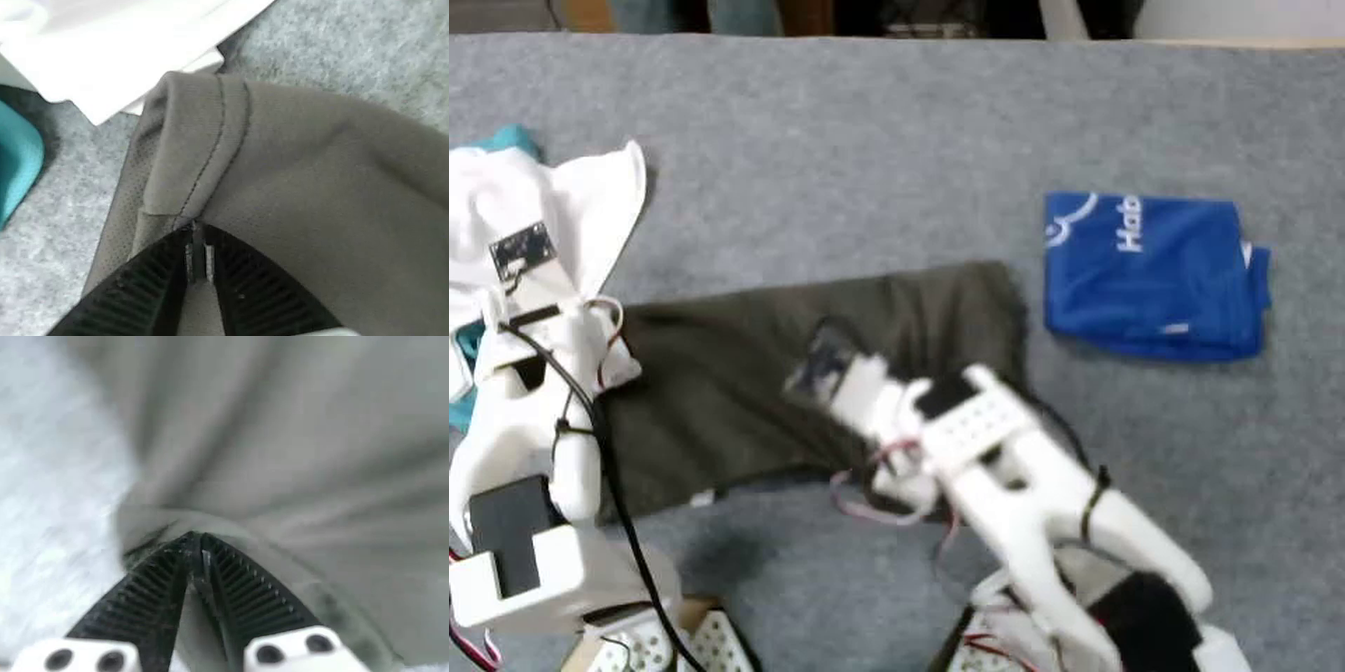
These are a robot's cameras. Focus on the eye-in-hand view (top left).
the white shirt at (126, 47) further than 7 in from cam no
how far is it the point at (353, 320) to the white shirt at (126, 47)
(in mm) 104 mm
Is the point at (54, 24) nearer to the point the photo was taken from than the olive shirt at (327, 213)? yes
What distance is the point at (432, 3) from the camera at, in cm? 10.8 cm
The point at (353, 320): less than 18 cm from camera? yes
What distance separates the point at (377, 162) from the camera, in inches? 4.5 in
